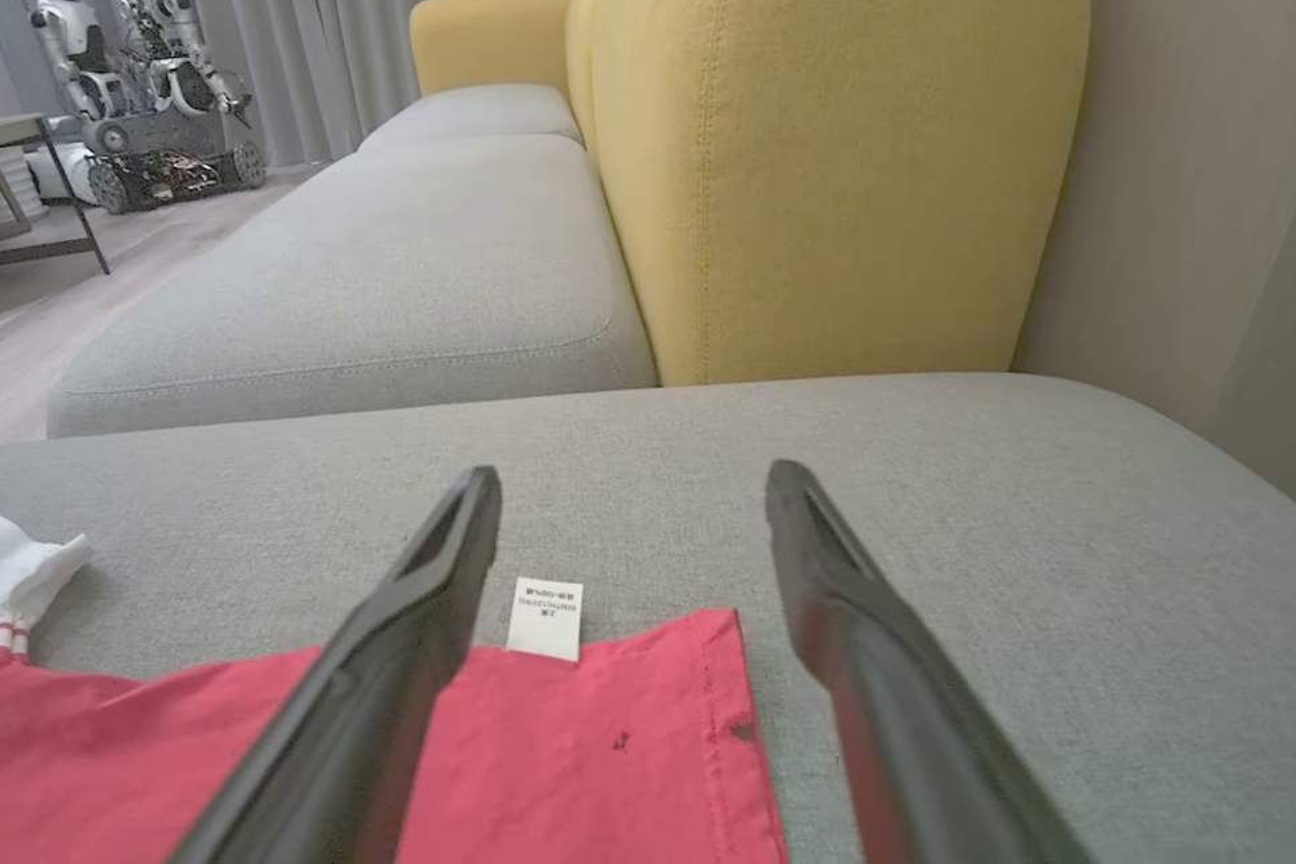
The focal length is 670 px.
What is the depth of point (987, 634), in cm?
24.3
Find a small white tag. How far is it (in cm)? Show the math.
Pixel: (548, 599)
Opposite edges: (512, 614), (578, 623)
Size in pixels = sqrt((578 - 512)^2 + (623 - 614)^2) = 67 px
Real size: about 2.6 cm
Distance = focal length * real size / size in pixels = 670 * 2.6 / 67 = 26.0 cm
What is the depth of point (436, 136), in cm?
150.3
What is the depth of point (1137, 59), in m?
0.443
